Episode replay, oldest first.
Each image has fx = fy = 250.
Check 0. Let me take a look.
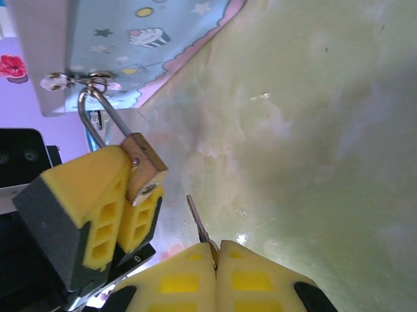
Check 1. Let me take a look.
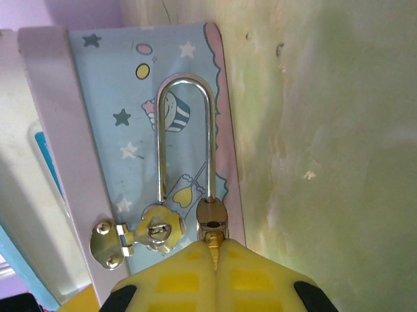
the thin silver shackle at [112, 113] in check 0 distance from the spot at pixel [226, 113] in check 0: 6.2 centimetres
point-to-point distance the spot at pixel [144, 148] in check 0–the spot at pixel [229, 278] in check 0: 7.7 centimetres
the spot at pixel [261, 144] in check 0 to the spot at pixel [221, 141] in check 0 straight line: 2.9 centimetres
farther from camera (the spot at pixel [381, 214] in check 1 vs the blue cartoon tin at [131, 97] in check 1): the blue cartoon tin at [131, 97] in check 1
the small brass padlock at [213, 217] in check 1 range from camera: 9.9 centimetres
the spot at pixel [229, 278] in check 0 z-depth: 6.7 centimetres
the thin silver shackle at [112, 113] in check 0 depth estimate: 13.4 centimetres
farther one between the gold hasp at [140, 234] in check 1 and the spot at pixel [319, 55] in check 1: the gold hasp at [140, 234] in check 1
